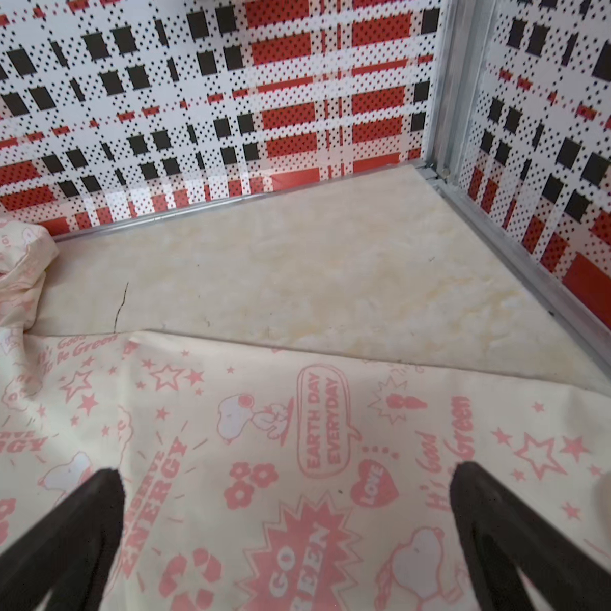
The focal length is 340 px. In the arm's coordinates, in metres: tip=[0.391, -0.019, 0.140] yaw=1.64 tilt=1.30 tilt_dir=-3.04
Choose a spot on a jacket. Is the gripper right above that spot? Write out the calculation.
Jacket: pixel (266, 422)
Going straight down, the gripper lands at: (314, 587)
Error right in the image ≈ -0.028 m
Error up in the image ≈ 0.085 m
Image right, in the arm's axes = (cos(yaw), sin(yaw)) = (cos(1.64), sin(1.64)) = (-0.069, 0.998)
Image up, in the arm's axes = (-sin(yaw), cos(yaw)) = (-0.998, -0.069)
Move = error right * image right + error up * image up = -0.028 * (-0.069, 0.998) + 0.085 * (-0.998, -0.069) = (-0.083, -0.034) m
Target = tip + move = (0.391, -0.019) + (-0.083, -0.034) = (0.308, -0.053) m
Distance to move = sqrt((-0.083)^2 + (-0.034)^2) = 0.090 m
Lined up (within 0.02 m)? 0.090 >= 0.02, so no
